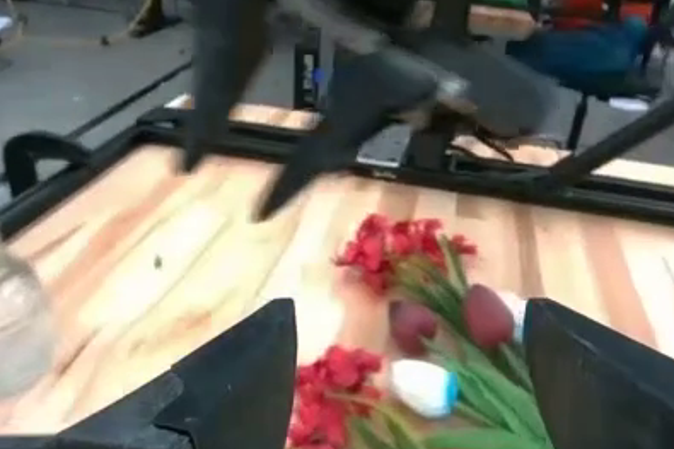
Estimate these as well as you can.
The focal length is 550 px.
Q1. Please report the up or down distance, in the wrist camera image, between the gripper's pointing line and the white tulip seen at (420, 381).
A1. 16.1 cm down.

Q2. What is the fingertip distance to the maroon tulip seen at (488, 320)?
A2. 30.6 cm.

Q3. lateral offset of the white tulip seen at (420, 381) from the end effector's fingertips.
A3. 2.9 cm to the right.

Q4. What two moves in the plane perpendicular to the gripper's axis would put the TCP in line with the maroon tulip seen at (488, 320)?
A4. 8.2 cm to the right, 14.3 cm down.

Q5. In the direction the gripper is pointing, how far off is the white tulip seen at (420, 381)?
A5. 21.0 cm.

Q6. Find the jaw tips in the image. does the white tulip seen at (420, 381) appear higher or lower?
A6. Lower.

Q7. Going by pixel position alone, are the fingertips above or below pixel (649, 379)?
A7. Above.

